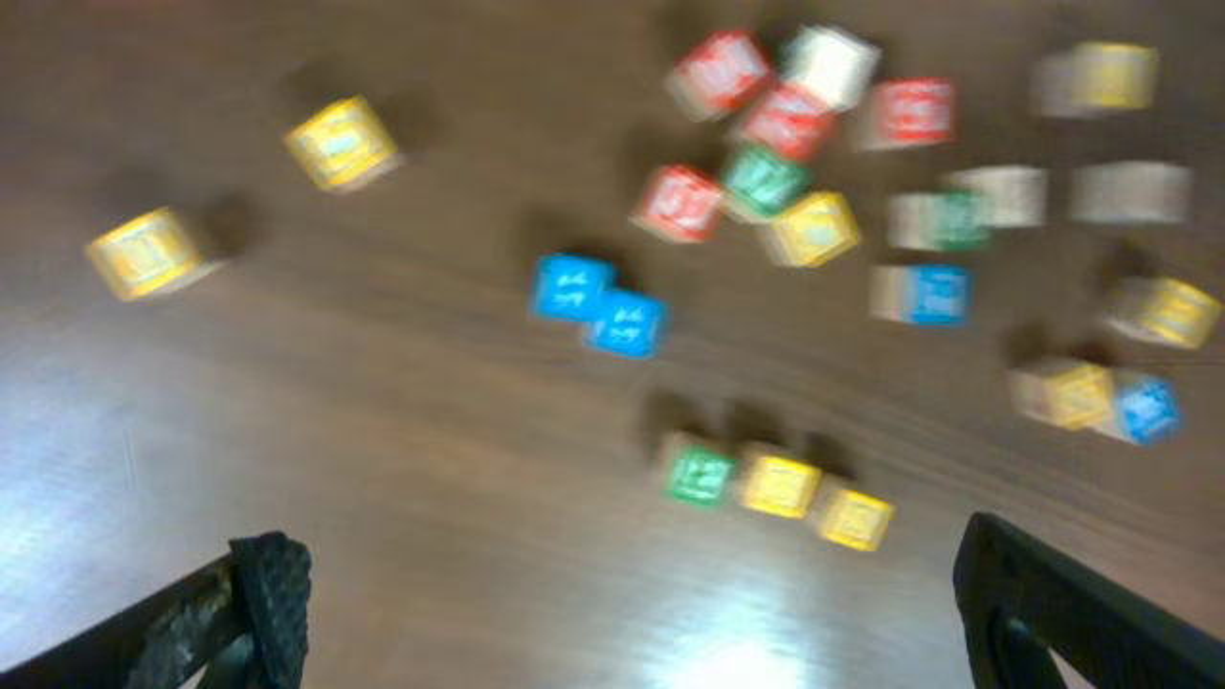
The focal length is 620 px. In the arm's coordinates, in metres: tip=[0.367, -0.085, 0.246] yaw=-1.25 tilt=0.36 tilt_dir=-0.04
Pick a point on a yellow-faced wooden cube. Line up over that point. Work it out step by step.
Yellow-faced wooden cube: at (814, 232)
Going straight down, the gripper lands at: (551, 350)
Error right in the image: about 0.137 m
Error up in the image: about 0.065 m
Image right, in the arm's axes = (cos(yaw), sin(yaw)) = (cos(-1.25), sin(-1.25)) = (0.315, -0.949)
Image up, in the arm's axes = (-sin(yaw), cos(yaw)) = (0.949, 0.315)
Move = error right * image right + error up * image up = 0.137 * (0.315, -0.949) + 0.065 * (0.949, 0.315) = (0.105, -0.110) m
Target = tip + move = (0.367, -0.085) + (0.105, -0.110) = (0.472, -0.195) m
Distance to move = sqrt(0.105^2 + (-0.110)^2) = 0.152 m
Lined up already (within 0.02 m)? 0.152 >= 0.02, so no
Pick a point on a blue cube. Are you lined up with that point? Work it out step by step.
Blue cube: at (571, 276)
Going straight down, the gripper lands at: (551, 350)
Error right in the image: about 0.009 m
Error up in the image: about 0.041 m
Image right, in the arm's axes = (cos(yaw), sin(yaw)) = (cos(-1.25), sin(-1.25)) = (0.315, -0.949)
Image up, in the arm's axes = (-sin(yaw), cos(yaw)) = (0.949, 0.315)
Move = error right * image right + error up * image up = 0.009 * (0.315, -0.949) + 0.041 * (0.949, 0.315) = (0.042, 0.004) m
Target = tip + move = (0.367, -0.085) + (0.042, 0.004) = (0.409, -0.081) m
Distance to move = sqrt(0.042^2 + 0.004^2) = 0.042 m
Lined up (within 0.02 m)? 0.042 >= 0.02, so no
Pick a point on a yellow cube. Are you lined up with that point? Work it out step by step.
Yellow cube: at (150, 261)
Going straight down, the gripper lands at: (551, 350)
Error right in the image: about -0.188 m
Error up in the image: about 0.047 m
Image right, in the arm's axes = (cos(yaw), sin(yaw)) = (cos(-1.25), sin(-1.25)) = (0.315, -0.949)
Image up, in the arm's axes = (-sin(yaw), cos(yaw)) = (0.949, 0.315)
Move = error right * image right + error up * image up = -0.188 * (0.315, -0.949) + 0.047 * (0.949, 0.315) = (-0.015, 0.193) m
Target = tip + move = (0.367, -0.085) + (-0.015, 0.193) = (0.352, 0.108) m
Distance to move = sqrt((-0.015)^2 + 0.193^2) = 0.194 m
Lined up (within 0.02 m)? 0.194 >= 0.02, so no
